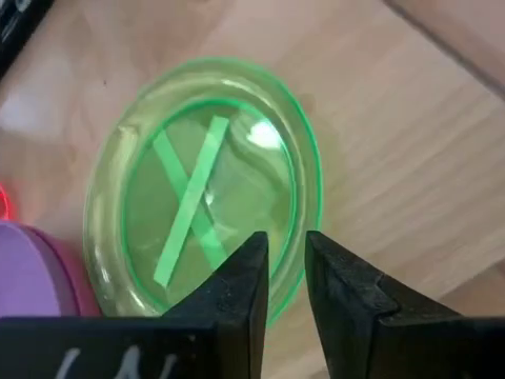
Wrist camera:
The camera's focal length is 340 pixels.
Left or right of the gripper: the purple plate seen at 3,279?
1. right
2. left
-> 2
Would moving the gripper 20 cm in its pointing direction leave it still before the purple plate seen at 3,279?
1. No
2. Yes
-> 1
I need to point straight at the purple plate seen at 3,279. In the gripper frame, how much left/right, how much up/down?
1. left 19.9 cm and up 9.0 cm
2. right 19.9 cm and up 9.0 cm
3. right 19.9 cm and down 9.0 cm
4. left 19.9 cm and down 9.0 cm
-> 4
